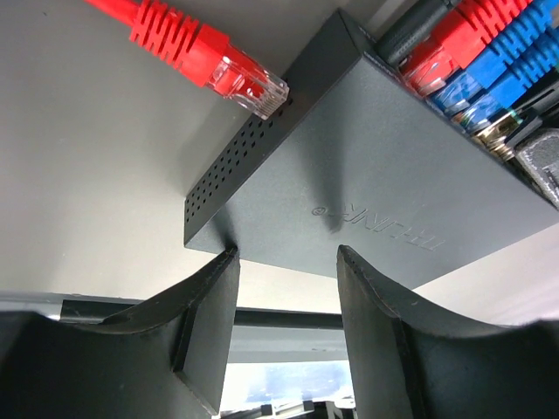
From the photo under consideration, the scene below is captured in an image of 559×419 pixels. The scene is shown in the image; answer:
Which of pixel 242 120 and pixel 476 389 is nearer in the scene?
pixel 476 389

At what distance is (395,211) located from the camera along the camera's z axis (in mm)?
138

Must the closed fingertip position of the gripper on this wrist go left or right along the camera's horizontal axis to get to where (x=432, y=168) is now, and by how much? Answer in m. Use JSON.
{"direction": "right", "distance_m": 0.051}

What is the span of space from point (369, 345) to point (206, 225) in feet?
0.233

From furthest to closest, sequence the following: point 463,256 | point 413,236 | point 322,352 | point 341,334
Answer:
point 322,352, point 341,334, point 463,256, point 413,236

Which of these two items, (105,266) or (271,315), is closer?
(105,266)

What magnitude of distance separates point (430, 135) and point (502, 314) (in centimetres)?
44.0

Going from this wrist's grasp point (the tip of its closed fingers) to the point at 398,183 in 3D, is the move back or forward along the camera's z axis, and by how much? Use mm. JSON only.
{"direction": "back", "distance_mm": 26}

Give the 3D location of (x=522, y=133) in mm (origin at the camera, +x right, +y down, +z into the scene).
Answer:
(86, -28, 121)

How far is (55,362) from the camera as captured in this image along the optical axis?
0.040 metres

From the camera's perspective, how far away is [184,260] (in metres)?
0.198

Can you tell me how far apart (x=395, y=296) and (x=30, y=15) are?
0.117m

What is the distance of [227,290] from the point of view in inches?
4.91

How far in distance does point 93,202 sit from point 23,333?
0.124 meters

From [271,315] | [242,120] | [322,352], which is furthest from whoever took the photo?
[322,352]

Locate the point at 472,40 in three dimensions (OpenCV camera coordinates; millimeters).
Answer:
(50, -45, 90)

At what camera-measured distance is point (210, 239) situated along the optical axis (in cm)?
13.7

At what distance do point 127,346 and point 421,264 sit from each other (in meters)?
0.172

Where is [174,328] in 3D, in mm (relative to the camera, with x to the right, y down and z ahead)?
(-23, 24, 70)

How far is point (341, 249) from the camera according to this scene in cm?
14.1

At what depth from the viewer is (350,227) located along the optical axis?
143 millimetres

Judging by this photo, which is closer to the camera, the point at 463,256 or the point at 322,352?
the point at 463,256

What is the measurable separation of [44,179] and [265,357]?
336 millimetres

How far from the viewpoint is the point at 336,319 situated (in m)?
0.354

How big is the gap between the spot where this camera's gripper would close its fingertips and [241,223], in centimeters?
2.9

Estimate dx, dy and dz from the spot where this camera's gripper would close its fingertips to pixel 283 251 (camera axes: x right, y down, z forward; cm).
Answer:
(-0.1, -0.1, 0.3)

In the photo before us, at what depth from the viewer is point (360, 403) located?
0.337ft
